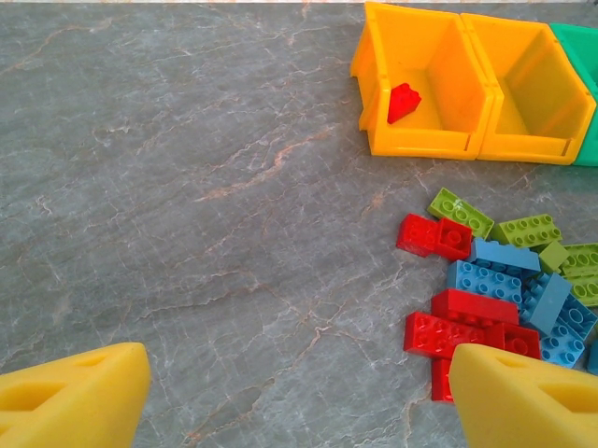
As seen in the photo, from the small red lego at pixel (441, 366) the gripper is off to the left.
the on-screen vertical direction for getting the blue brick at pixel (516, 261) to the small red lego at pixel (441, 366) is down
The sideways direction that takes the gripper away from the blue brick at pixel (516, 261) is left.
